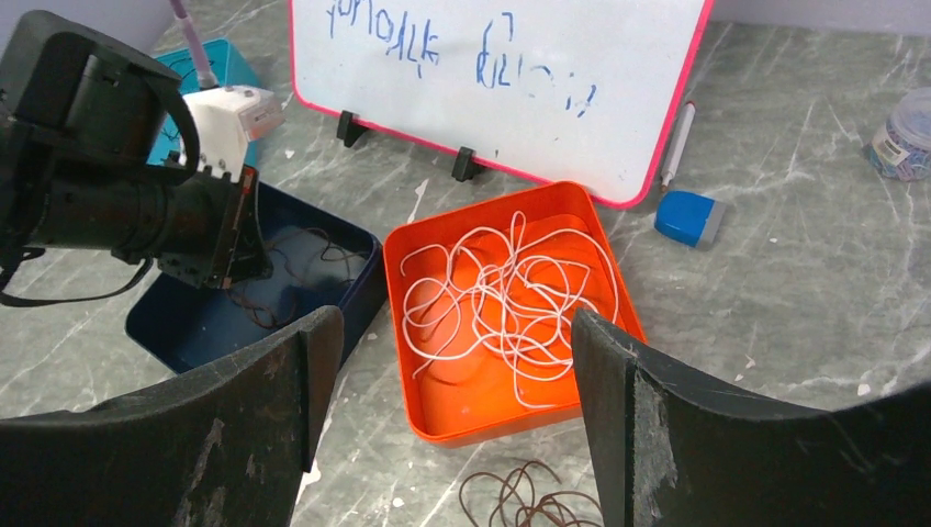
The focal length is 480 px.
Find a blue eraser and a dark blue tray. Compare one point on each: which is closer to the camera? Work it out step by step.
Blue eraser: at (690, 213), depth ~ 41.6 cm
Dark blue tray: at (189, 324), depth ~ 47.7 cm
Comparison: 41.6 < 47.7
Closer to the camera: blue eraser
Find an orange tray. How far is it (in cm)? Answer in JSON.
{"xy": [463, 406], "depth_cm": 39.6}
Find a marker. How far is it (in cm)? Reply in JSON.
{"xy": [680, 147], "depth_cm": 46.3}
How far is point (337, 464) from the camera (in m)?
0.40
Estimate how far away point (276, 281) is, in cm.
48.4
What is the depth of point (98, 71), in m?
0.25
